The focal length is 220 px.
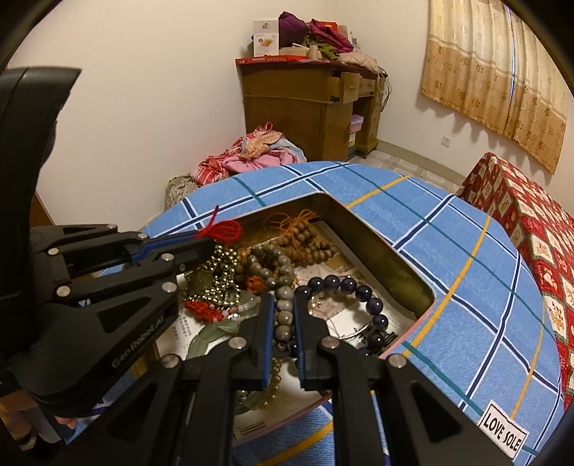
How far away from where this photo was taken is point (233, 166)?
3.395 ft

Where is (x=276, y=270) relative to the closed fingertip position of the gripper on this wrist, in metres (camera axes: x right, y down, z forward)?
(-0.003, -0.020, 0.009)

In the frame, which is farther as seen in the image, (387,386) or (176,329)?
(176,329)

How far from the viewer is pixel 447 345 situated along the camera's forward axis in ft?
0.436

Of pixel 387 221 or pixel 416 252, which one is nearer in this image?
pixel 416 252

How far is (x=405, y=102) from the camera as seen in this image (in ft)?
4.649

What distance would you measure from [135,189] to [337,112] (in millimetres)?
1096

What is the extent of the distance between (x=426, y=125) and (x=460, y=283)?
2.016 m

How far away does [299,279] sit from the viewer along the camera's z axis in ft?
0.624

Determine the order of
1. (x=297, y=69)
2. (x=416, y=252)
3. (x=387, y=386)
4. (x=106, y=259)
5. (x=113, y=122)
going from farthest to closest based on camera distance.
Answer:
(x=297, y=69)
(x=113, y=122)
(x=416, y=252)
(x=106, y=259)
(x=387, y=386)

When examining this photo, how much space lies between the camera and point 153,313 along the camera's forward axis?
0.238 feet

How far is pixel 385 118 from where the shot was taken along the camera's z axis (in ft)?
5.423

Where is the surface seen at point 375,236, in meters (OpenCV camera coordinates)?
(0.077, -0.007, 0.168)

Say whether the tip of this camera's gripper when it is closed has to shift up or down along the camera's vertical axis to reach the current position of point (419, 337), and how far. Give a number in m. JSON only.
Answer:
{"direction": "down", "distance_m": 0.041}

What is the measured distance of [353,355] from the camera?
68mm

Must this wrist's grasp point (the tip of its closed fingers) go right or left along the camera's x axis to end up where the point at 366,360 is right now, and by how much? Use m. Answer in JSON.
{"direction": "right", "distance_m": 0.031}

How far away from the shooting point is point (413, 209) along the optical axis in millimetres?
252

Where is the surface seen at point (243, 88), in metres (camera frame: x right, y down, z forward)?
(-0.225, -0.950, 1.073)

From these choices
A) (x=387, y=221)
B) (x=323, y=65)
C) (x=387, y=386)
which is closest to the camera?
(x=387, y=386)

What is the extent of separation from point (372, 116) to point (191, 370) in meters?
1.934

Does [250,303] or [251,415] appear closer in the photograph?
[251,415]

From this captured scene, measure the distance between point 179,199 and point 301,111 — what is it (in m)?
0.769

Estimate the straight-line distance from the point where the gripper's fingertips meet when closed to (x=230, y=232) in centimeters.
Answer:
6.1

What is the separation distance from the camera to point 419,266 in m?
0.193

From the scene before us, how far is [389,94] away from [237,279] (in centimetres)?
214.9

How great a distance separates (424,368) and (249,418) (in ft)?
0.445

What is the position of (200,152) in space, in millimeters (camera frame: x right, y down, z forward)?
(-451, -518, 1108)
